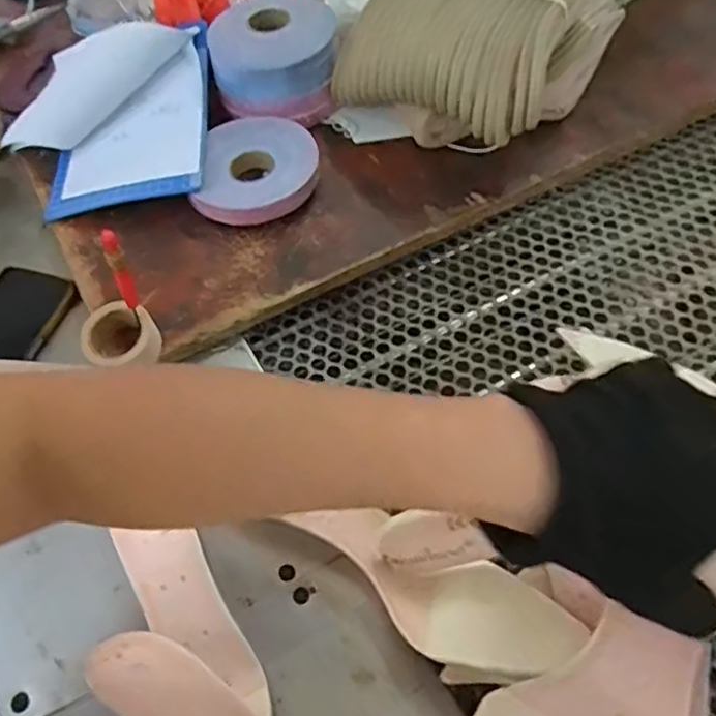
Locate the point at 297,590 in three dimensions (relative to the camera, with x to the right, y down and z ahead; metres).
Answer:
(-0.039, 0.141, 0.423)

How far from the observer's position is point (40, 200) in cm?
59.0

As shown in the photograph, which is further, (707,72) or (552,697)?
(707,72)

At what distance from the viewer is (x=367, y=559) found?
0.424 m

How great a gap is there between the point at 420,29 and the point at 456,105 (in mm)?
69

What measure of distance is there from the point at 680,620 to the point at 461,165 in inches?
16.53

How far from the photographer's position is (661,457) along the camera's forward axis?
0.880 feet

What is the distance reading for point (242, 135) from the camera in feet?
1.957

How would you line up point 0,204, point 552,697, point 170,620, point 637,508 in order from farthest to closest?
point 0,204 > point 170,620 > point 552,697 > point 637,508

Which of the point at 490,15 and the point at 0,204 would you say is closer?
the point at 490,15

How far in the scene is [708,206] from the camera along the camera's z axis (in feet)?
2.084

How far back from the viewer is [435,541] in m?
0.408

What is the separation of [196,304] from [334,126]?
231mm

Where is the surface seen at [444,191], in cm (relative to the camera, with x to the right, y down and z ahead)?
(7.1, -14.3, 58.8)

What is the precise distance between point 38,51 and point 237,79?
0.943 ft

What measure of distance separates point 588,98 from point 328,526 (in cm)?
47.4

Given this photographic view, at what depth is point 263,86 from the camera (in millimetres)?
600

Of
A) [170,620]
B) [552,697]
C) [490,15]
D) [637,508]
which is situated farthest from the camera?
[490,15]

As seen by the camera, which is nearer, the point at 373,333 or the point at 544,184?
the point at 373,333

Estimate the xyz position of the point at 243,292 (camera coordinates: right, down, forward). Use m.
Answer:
(-0.091, -0.052, 0.526)

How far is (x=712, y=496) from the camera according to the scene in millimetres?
272

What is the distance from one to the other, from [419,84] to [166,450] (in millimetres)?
402

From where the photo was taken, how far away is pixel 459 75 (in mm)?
541
